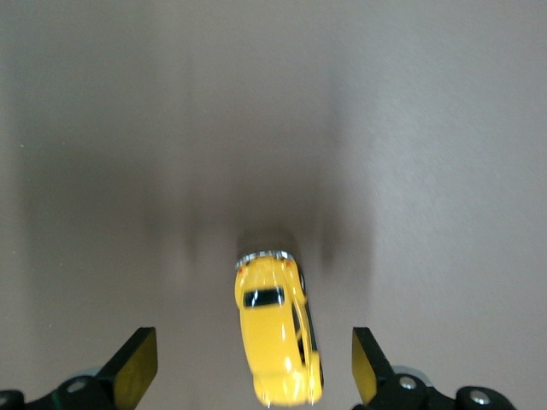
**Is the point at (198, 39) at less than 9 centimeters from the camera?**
No

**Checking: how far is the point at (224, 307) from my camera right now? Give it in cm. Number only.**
24.5

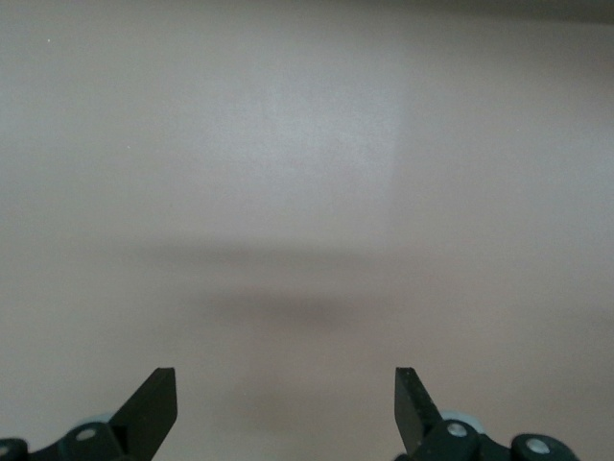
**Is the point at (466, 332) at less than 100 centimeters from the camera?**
Yes

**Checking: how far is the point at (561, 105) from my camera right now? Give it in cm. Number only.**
54.8

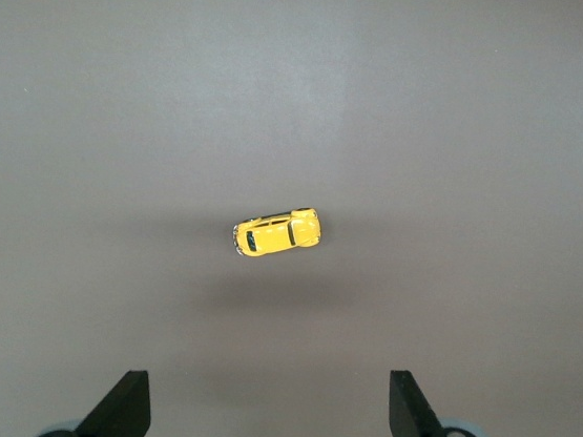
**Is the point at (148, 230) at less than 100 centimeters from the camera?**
Yes

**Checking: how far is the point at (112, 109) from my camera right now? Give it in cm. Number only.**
49.3

